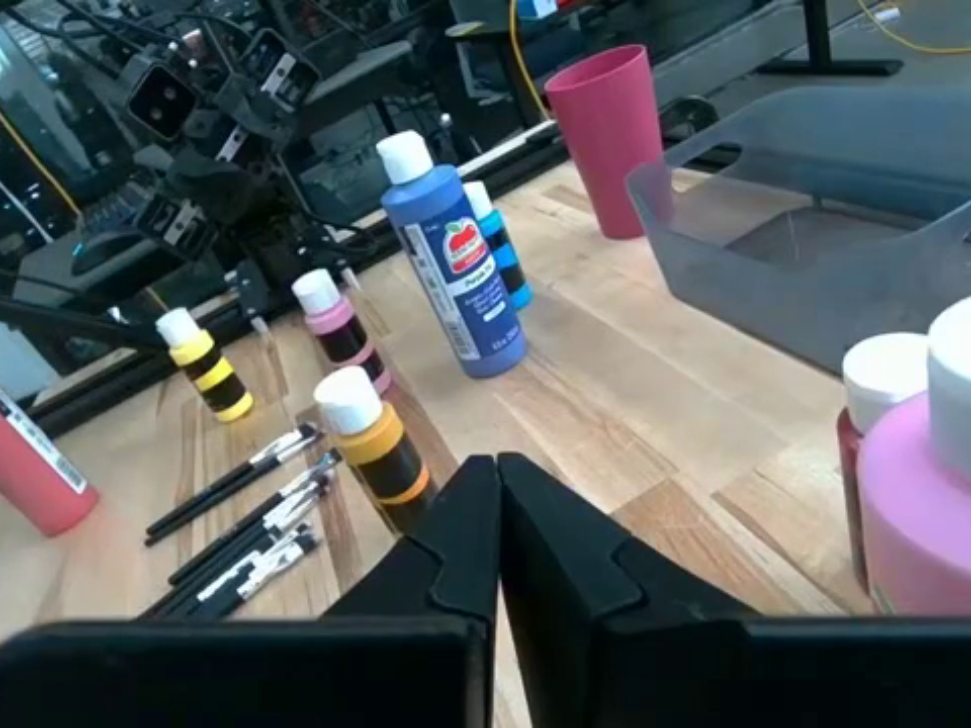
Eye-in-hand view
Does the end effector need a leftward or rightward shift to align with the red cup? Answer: right
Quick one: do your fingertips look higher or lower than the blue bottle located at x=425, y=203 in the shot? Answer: lower
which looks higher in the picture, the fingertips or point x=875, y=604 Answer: the fingertips
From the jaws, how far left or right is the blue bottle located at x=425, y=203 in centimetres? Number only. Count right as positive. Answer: -2.2
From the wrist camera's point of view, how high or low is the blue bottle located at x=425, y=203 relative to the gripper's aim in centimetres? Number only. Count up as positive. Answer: 1.1
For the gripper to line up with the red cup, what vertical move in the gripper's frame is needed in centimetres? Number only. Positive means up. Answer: 7.7
